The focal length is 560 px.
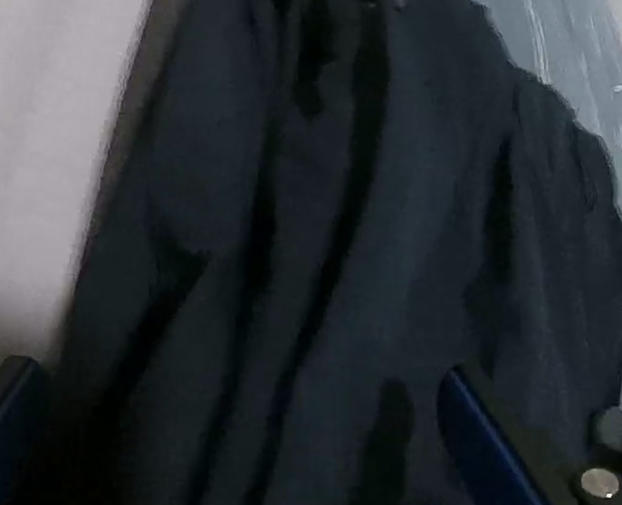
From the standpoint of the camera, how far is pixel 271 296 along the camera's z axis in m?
0.133

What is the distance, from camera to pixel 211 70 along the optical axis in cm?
14.8

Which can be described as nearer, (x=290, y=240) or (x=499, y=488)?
(x=499, y=488)

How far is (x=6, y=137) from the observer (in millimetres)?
108

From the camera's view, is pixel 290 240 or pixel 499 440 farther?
pixel 290 240

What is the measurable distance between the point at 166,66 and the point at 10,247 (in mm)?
69

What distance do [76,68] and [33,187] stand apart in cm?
3.5

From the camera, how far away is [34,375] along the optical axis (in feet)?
0.309

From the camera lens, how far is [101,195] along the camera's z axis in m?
0.124

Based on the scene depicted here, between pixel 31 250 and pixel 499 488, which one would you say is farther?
pixel 31 250

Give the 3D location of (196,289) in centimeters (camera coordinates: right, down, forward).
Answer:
(-2.6, 0.9, 12.5)

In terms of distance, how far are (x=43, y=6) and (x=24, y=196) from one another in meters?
0.052

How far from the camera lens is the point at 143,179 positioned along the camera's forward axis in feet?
0.422

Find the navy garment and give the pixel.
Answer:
(355, 233)

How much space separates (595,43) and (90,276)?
90.4 cm

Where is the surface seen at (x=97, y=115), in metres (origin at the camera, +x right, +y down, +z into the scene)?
(-0.053, -0.034, 0.127)

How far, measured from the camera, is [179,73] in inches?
5.63

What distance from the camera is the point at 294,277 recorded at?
0.449 feet
